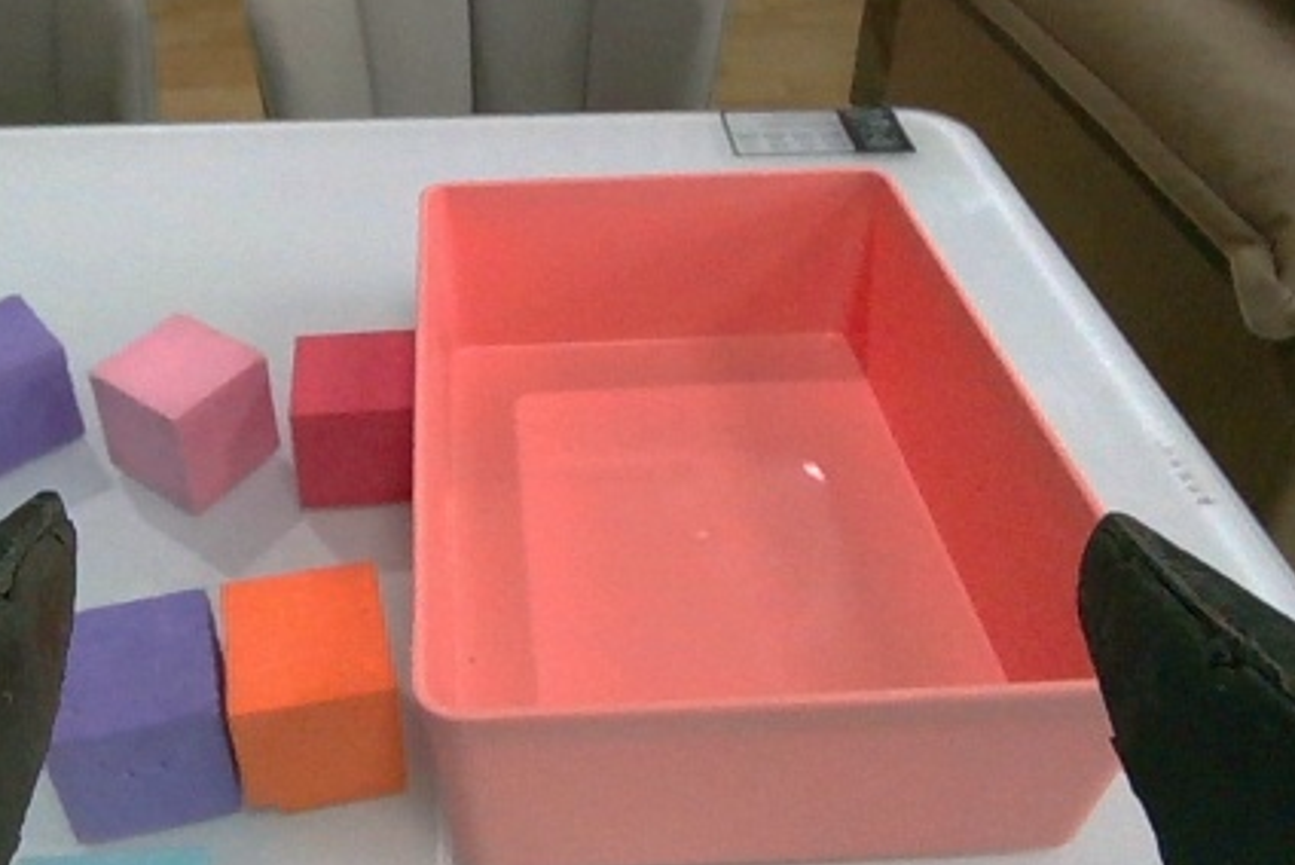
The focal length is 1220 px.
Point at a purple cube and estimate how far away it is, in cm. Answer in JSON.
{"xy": [145, 707], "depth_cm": 42.0}
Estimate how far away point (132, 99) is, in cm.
114.5
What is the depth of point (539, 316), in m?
0.681
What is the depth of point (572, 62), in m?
1.128
